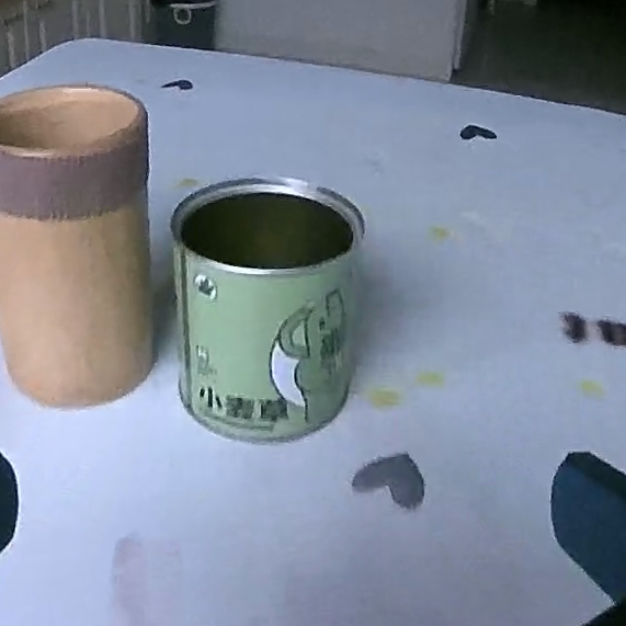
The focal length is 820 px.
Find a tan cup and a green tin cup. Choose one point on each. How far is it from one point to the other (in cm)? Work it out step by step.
Tan cup: at (63, 248), depth ~ 28.6 cm
Green tin cup: at (268, 308), depth ~ 28.5 cm
Difference in the image plane ~ 7.6 cm
Depth difference = 28.6 - 28.5 = 0.1 cm
Straight-line distance = sqrt(difference in the image plane**2 + depth difference**2) = sqrt(7.6**2 + 0.1**2) = 7.6 cm
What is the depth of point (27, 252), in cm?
28.5
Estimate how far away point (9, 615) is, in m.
0.239
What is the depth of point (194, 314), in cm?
29.7
